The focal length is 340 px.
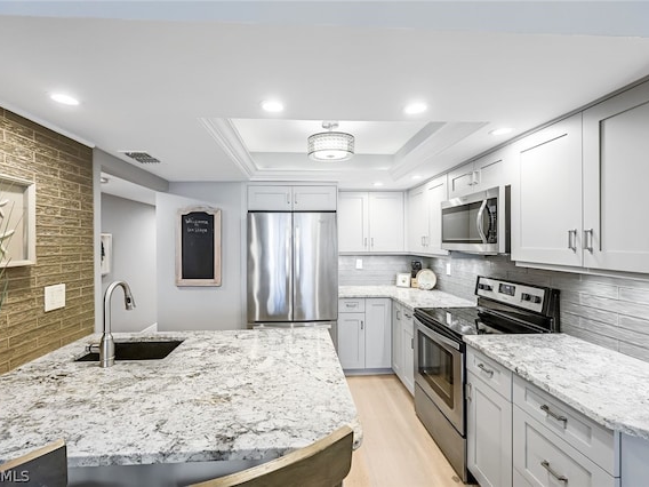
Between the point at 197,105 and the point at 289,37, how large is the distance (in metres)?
0.71

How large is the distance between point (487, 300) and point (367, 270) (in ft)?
6.03

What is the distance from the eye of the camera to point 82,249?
2083 millimetres

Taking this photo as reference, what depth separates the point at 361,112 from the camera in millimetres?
1721

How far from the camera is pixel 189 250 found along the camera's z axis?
3547mm

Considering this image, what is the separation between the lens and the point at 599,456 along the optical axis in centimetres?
123

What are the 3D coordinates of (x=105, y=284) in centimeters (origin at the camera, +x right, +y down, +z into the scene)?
(-279, 52, 428)

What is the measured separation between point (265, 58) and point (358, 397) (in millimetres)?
3094

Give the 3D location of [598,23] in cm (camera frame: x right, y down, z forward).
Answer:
(86, -69, 110)

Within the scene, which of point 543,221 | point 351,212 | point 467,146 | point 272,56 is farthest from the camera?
point 351,212

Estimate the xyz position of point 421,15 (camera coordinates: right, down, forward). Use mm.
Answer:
(286, -678, 1029)

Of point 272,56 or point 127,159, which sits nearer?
point 272,56

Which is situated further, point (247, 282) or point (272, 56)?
point (247, 282)

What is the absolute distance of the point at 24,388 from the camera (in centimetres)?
130

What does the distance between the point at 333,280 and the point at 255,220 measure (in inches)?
40.7

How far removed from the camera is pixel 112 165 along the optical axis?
2.43m

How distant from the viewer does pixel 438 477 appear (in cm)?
224

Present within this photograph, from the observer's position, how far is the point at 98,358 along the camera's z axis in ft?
5.93

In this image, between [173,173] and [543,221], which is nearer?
[543,221]

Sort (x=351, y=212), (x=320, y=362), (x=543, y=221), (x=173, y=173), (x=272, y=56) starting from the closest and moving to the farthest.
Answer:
(x=272, y=56), (x=320, y=362), (x=543, y=221), (x=173, y=173), (x=351, y=212)

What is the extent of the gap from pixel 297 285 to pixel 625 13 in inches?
118

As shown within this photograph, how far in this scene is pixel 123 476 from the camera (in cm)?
108

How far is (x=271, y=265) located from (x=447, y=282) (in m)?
1.99
